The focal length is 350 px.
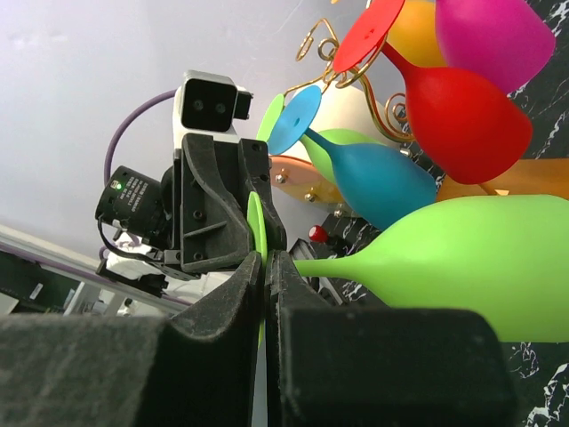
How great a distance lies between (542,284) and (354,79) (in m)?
0.187

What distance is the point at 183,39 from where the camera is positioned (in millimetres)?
688

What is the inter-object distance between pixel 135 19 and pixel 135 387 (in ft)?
2.578

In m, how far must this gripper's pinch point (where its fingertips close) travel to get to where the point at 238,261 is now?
0.050

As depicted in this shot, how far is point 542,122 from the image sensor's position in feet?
1.626

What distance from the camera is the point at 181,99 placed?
0.904ft

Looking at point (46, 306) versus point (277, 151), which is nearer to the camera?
point (277, 151)

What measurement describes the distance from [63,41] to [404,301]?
0.765 meters

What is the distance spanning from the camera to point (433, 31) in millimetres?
394

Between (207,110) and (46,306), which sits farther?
(46,306)

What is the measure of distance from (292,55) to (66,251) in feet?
2.147

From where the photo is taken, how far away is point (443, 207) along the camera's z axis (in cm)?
17.6

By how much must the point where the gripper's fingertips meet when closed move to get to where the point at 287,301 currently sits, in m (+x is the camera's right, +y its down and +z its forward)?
(0.009, 0.004, -0.062)

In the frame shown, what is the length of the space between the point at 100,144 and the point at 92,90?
0.108 m

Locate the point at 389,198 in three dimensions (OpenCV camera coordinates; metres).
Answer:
(0.103, -0.018, 0.342)

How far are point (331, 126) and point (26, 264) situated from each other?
0.757m

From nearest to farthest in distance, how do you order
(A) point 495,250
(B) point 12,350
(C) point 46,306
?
1. (B) point 12,350
2. (A) point 495,250
3. (C) point 46,306

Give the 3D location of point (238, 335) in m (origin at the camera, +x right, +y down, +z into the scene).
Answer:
(-0.010, 0.024, 0.072)

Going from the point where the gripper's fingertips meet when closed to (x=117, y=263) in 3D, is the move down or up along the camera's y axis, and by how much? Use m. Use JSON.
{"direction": "down", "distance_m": 0.053}

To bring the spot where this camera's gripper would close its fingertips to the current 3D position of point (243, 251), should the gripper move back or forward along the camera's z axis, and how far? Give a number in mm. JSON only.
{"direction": "forward", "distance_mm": 36}

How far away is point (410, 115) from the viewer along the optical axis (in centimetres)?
30.6

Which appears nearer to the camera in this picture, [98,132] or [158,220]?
[158,220]

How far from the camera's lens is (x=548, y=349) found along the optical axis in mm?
370

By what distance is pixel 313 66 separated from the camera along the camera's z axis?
30.09 inches

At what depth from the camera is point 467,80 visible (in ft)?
0.911

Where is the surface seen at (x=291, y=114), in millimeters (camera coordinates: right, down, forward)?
(6, -99, 337)

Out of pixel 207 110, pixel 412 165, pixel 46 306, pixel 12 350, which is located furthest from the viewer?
pixel 46 306
